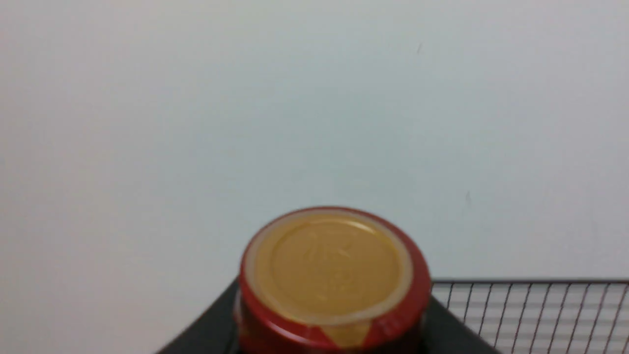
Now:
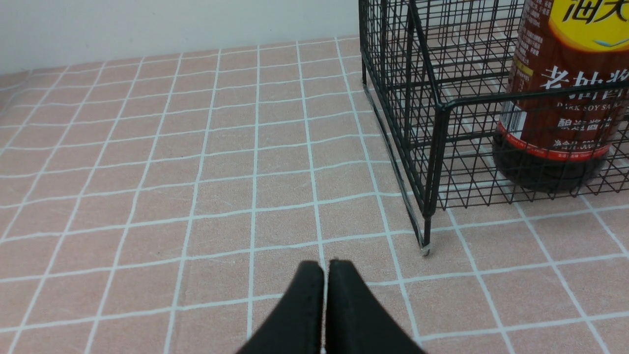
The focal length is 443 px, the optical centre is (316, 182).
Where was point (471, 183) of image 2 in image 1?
out of view
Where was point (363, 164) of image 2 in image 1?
out of view
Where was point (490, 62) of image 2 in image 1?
out of view
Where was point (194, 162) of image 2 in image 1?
out of view
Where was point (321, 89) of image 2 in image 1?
out of view
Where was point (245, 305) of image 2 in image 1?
out of view
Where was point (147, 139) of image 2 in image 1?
out of view
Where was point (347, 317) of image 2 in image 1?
on the gripper
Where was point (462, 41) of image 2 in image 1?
out of view
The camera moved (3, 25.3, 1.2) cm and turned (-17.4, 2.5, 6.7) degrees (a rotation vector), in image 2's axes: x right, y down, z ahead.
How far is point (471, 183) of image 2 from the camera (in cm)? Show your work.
In image 1: out of view, so can't triangulate
Depth ≈ 33.2 cm
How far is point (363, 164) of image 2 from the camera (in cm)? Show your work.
In image 1: out of view, so can't triangulate
Depth ≈ 37.8 cm
